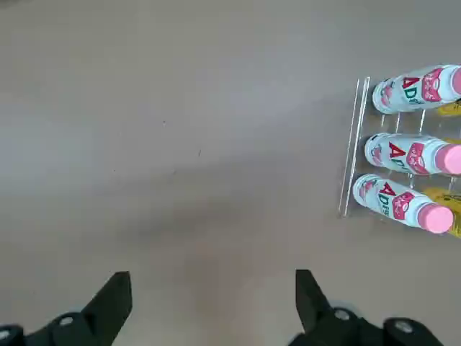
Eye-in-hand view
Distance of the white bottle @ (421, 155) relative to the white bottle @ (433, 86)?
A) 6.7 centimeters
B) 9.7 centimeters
B
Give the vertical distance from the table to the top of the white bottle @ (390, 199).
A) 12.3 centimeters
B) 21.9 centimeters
B
